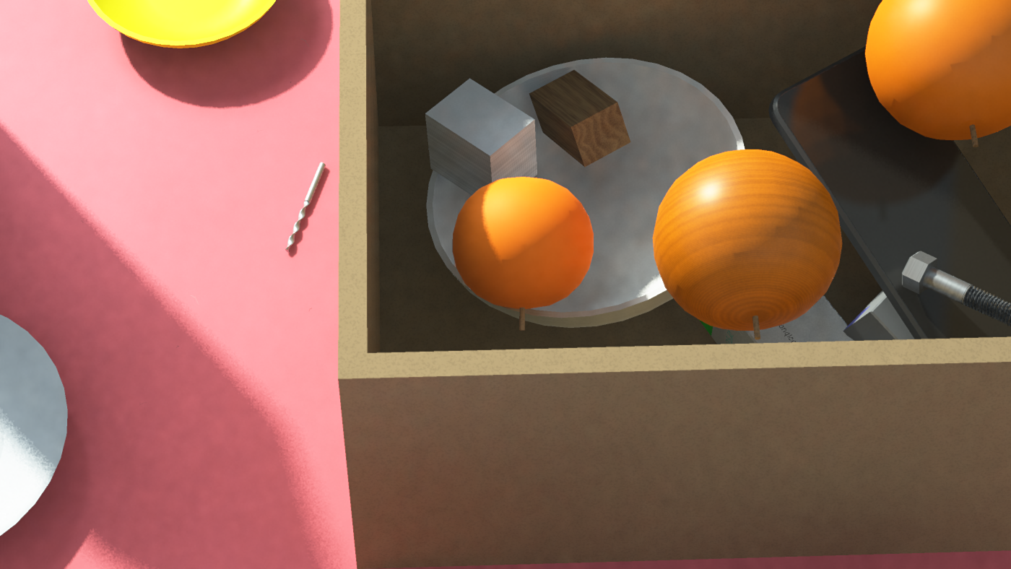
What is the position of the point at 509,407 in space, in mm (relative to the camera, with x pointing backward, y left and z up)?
(-870, -2, -49)

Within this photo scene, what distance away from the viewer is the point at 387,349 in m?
1.05

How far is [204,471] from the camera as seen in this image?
1015 mm

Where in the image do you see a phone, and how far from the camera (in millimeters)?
(899, 197), 1007 millimeters

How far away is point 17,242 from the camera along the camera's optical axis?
1.08 meters

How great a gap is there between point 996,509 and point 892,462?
0.235 ft

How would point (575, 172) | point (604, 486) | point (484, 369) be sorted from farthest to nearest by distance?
point (575, 172) → point (604, 486) → point (484, 369)

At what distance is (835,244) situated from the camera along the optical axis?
0.92m

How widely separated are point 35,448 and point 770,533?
339 mm

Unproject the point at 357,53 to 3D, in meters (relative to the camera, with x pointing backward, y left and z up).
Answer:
(-0.934, 0.064, 0.099)

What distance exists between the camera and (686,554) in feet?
3.25

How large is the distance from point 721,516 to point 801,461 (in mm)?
57

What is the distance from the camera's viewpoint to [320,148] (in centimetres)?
111.7

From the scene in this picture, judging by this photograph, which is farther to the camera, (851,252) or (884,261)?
(851,252)

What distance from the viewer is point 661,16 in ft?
3.47

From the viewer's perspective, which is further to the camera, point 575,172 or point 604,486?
point 575,172

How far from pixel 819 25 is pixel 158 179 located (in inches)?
13.38

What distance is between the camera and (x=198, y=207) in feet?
3.60
